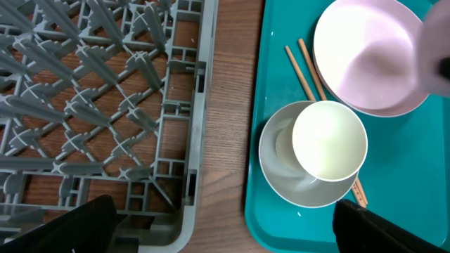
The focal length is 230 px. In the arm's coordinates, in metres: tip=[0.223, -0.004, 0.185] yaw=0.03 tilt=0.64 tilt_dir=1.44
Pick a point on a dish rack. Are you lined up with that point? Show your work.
Dish rack: pixel (117, 35)
Going straight down, the gripper lands at: (205, 181)
Error right in the picture ≈ -0.108 m
Error up in the picture ≈ 0.168 m
Picture right, in the arm's axes = (cos(yaw), sin(yaw)) = (cos(0.03), sin(0.03)) = (1.000, 0.030)
Picture up, in the arm's axes = (-sin(yaw), cos(yaw)) = (-0.030, 1.000)
Move = error right * picture right + error up * picture up = -0.108 * (1.000, 0.030) + 0.168 * (-0.030, 1.000) = (-0.113, 0.165) m
Target = tip + move = (0.223, -0.004) + (-0.113, 0.165) = (0.110, 0.161) m
Length of the move = sqrt((-0.113)^2 + 0.165^2) = 0.200 m
Lined up (within 0.02 m)? 0.200 >= 0.02, so no
